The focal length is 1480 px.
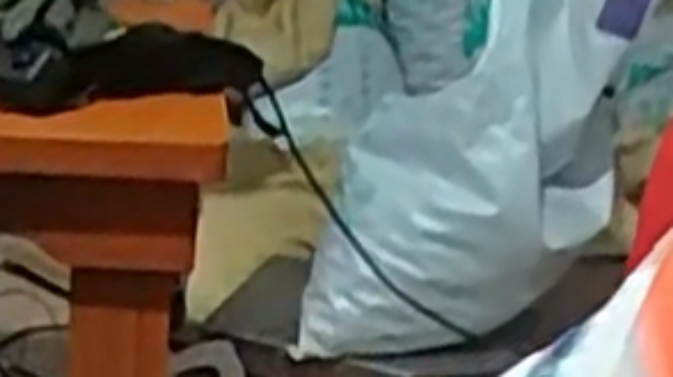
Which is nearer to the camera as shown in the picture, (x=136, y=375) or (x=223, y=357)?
(x=136, y=375)

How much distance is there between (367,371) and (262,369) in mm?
160

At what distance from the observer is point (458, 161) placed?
171.4cm

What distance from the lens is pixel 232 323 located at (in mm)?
1941

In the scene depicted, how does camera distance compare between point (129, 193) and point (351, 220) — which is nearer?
point (129, 193)

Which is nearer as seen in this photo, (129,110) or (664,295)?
(664,295)

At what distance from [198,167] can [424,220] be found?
653 mm

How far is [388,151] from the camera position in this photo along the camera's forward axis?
1.753 metres

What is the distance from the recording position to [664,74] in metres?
2.757

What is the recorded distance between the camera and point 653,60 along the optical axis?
9.109ft

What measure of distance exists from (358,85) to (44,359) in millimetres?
846

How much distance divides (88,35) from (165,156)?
0.117 meters

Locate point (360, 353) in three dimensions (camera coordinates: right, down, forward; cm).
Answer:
(2.7, 19.4, 176.9)

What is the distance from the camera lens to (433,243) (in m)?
1.743

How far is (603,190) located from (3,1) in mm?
897

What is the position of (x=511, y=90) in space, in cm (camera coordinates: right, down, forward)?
(19.3, -11.0, 167.3)

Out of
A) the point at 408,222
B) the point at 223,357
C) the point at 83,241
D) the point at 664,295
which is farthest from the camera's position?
the point at 408,222

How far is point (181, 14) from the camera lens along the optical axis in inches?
62.81

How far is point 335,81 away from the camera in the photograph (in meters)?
2.506

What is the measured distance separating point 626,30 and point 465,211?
10.72 inches

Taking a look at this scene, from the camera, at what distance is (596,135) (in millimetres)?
1761

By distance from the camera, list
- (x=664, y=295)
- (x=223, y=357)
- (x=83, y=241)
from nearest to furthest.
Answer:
(x=664, y=295) → (x=83, y=241) → (x=223, y=357)

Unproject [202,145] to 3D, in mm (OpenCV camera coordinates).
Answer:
(-100, -32, 1107)
